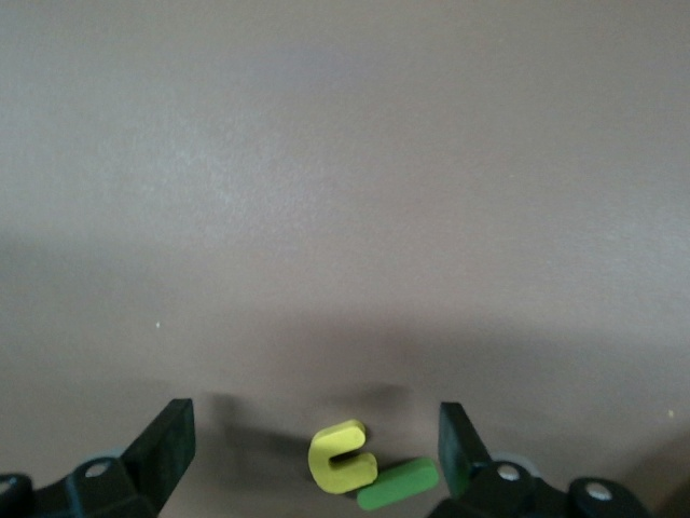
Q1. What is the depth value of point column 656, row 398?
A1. 6.4 in

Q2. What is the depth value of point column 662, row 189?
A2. 6.5 in

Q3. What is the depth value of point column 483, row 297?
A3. 6.5 in

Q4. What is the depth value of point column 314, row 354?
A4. 6.5 in

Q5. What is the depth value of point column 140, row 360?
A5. 6.5 in

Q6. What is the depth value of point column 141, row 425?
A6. 6.5 in

